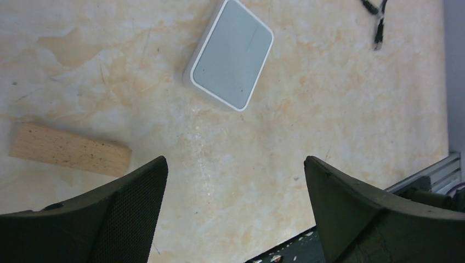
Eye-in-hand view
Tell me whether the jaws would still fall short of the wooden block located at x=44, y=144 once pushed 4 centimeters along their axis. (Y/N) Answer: N.
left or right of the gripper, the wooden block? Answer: left
